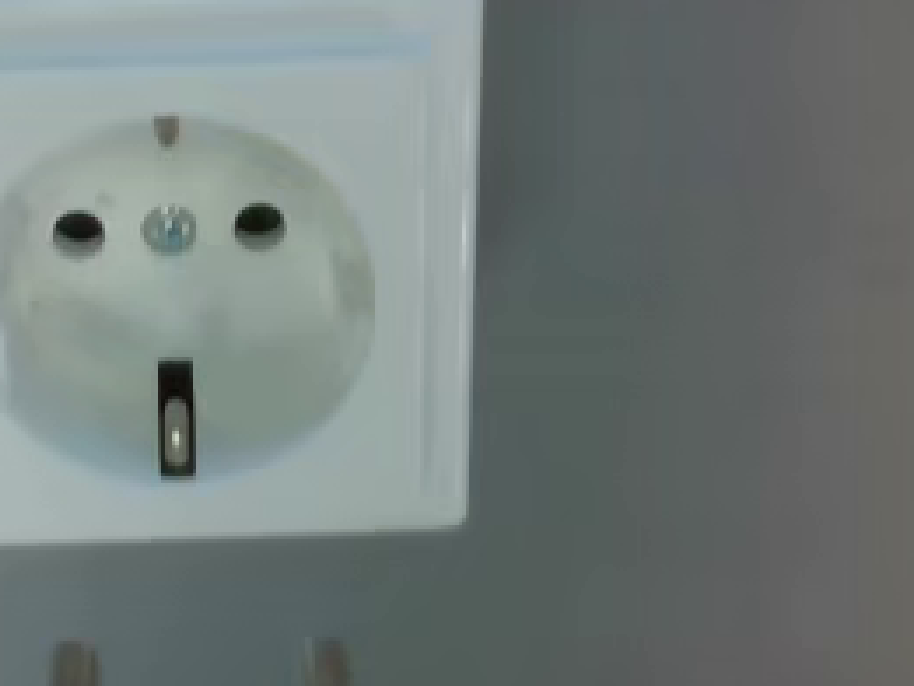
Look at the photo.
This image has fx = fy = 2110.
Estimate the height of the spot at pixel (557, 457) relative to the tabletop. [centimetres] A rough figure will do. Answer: It's 0 cm up.
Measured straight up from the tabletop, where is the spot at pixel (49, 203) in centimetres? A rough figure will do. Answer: It's 4 cm up.
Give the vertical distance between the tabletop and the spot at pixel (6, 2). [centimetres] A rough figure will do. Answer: Its height is 5 cm.
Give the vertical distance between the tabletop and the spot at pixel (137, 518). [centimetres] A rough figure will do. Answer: It's 5 cm up.
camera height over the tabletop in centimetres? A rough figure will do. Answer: The camera is at 24 cm.
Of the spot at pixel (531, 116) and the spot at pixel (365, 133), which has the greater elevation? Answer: The spot at pixel (365, 133) is higher.
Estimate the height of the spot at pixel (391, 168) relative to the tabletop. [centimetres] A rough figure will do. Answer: It's 5 cm up.
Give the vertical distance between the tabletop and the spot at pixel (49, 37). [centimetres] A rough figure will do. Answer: Its height is 5 cm.
